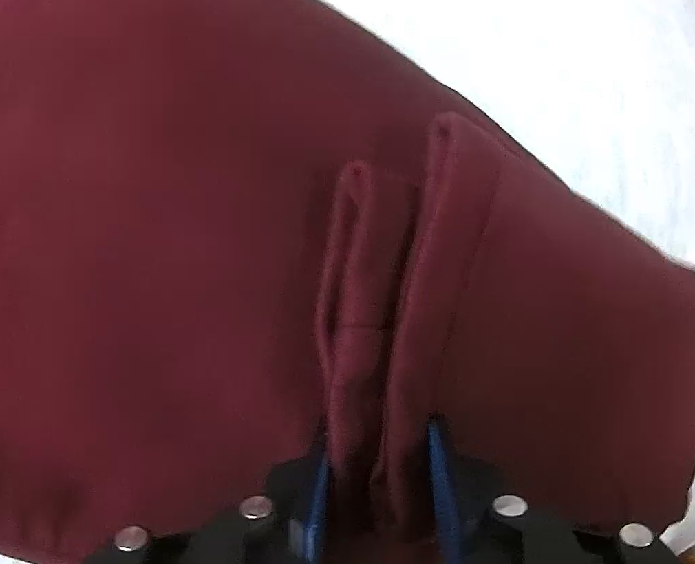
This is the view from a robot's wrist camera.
range to the spot at pixel (448, 42): 5.9 in
viewer distance to the spot at pixel (490, 408): 5.0 in
distance the spot at pixel (116, 410) to the spot at pixel (448, 42): 7.1 in
the spot at pixel (116, 410) z distance from camera: 4.4 in
depth of the spot at pixel (219, 177): 4.7 in
distance camera to the spot at pixel (113, 452): 4.3 in
distance between the spot at pixel (490, 408) and the spot at pixel (453, 101): 4.3 in
the spot at pixel (453, 101) rearward offset from the spot at pixel (424, 298): 1.1 in
